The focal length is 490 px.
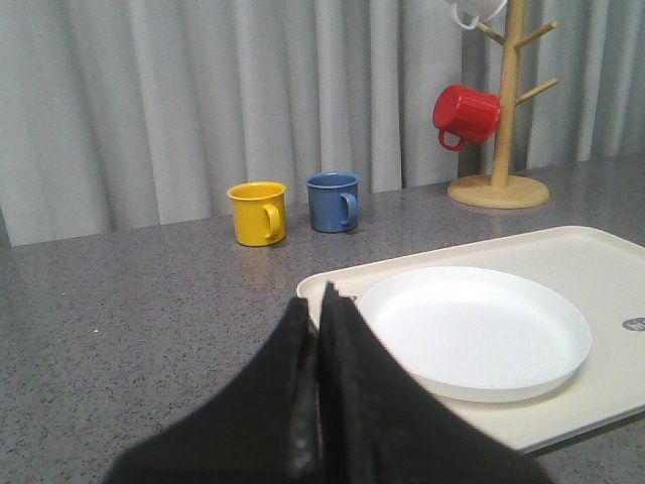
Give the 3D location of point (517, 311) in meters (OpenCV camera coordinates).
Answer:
(0.178, 0.084, 0.457)

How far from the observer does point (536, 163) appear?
945mm

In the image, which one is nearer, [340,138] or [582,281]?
[582,281]

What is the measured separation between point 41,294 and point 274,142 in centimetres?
38.4

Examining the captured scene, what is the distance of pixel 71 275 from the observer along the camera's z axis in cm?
59.3

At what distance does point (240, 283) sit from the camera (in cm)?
54.7

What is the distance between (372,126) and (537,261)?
0.371m

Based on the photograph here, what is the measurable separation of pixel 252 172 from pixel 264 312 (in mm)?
338

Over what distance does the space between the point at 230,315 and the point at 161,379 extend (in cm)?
10.3

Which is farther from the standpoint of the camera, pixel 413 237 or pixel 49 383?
pixel 413 237

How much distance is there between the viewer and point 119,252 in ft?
2.148

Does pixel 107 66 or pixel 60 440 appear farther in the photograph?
pixel 107 66

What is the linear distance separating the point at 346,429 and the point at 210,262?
0.553 metres

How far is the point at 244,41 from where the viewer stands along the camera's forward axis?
0.708 metres

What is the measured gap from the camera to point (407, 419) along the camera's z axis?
0.223 ft

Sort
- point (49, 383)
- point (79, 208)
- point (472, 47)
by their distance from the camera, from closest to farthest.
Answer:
point (49, 383) → point (79, 208) → point (472, 47)

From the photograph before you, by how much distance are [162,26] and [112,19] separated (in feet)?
0.208

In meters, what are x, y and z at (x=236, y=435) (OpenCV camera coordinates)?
(-0.011, 0.027, 0.063)

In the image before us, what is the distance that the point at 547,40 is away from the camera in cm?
86.2

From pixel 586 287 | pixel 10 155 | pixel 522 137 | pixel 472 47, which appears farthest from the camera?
pixel 522 137

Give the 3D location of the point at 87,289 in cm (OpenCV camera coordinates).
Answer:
(-26.2, 7.8, 55.3)

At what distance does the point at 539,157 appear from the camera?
37.06 inches

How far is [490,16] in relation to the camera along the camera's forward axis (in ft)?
2.218
